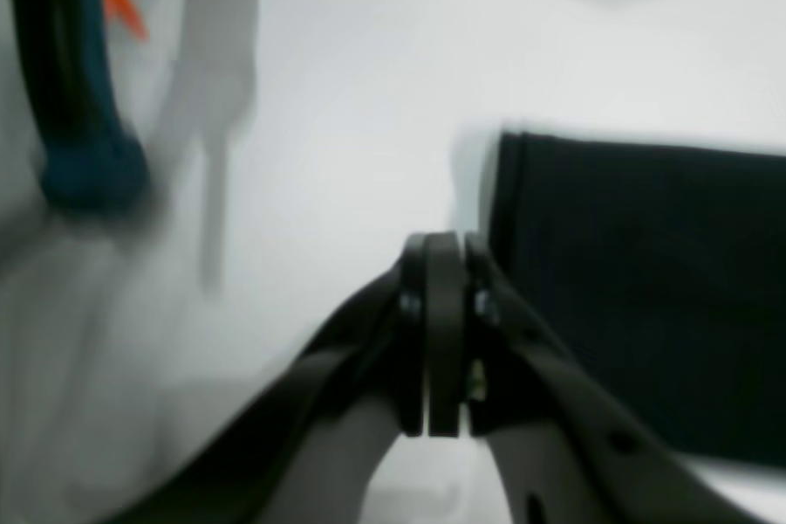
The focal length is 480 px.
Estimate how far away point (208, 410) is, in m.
0.247
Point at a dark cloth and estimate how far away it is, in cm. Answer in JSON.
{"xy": [756, 286], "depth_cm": 22.7}
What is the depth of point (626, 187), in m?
0.235
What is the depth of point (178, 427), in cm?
24.8
